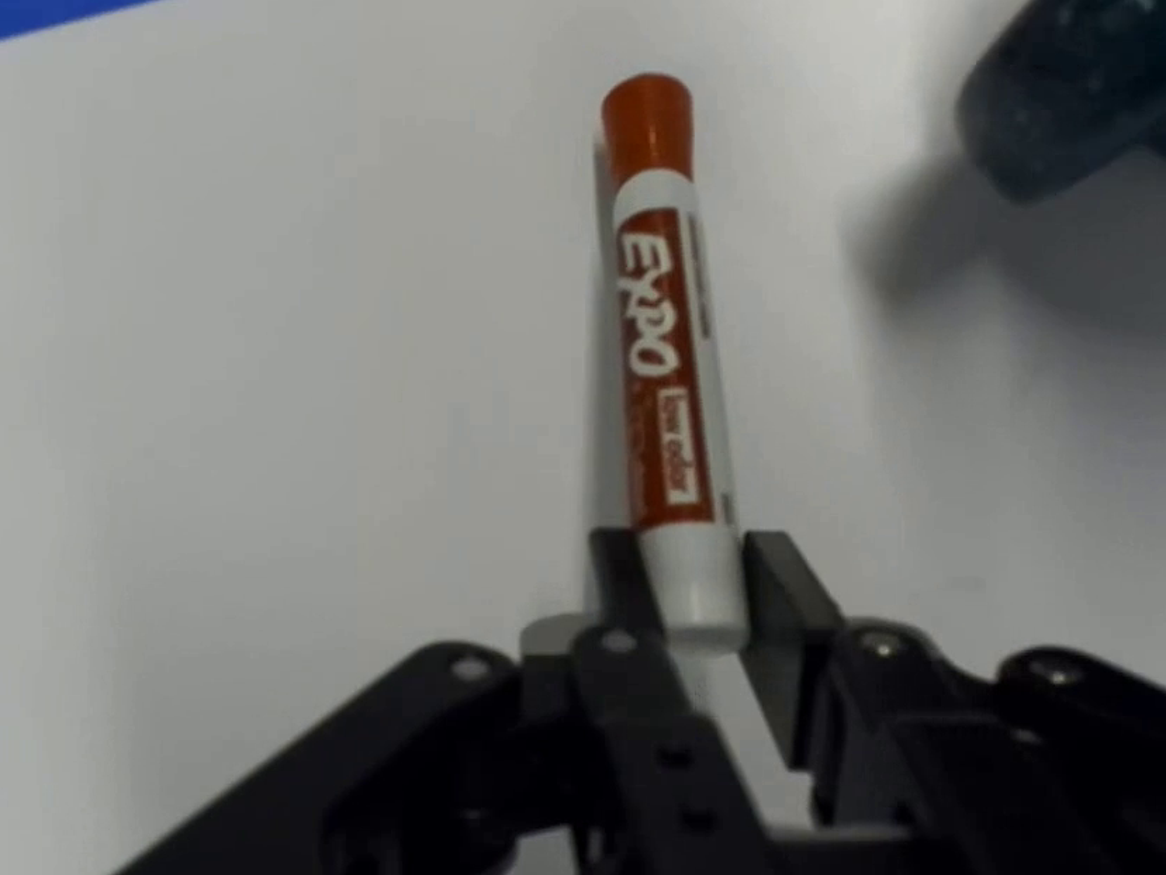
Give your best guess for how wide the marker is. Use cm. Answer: 1.7
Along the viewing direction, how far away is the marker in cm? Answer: 17.4
